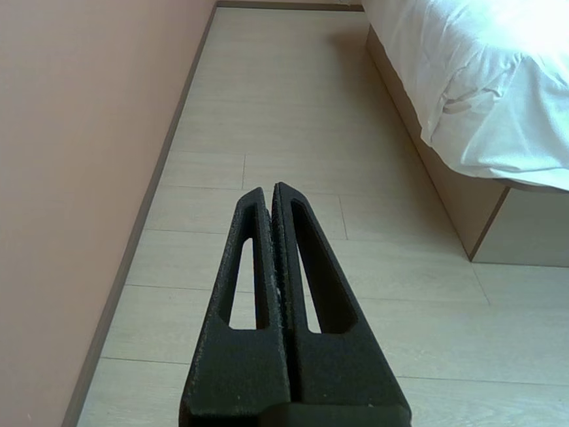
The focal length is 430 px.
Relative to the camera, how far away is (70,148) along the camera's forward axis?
649mm

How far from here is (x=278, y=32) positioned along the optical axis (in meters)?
2.348

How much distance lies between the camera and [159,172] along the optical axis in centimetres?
127.4

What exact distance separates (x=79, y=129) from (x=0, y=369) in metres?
0.394

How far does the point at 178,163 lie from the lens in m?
1.357

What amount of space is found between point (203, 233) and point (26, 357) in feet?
2.070

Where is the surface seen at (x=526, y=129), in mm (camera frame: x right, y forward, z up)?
(446, 848, 155)

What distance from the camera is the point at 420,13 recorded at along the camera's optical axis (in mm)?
1092

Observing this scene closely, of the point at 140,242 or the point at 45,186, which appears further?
the point at 140,242

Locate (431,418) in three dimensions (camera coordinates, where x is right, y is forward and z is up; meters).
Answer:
(0.270, 0.818, -0.381)

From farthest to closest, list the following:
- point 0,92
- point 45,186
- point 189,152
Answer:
point 189,152 → point 45,186 → point 0,92

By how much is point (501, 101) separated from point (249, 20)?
1.992m

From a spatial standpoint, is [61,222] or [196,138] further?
[196,138]

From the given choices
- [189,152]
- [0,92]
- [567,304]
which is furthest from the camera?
[189,152]

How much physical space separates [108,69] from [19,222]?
1.389ft

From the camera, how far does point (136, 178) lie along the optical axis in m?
1.040

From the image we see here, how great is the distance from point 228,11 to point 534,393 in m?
2.480

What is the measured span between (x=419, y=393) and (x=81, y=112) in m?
0.817

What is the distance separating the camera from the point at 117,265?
923mm

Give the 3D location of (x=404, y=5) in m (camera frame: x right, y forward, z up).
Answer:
(0.327, 1.224, 0.575)

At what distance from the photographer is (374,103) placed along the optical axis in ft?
5.804

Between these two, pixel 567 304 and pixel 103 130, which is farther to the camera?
pixel 567 304

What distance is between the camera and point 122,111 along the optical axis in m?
0.909
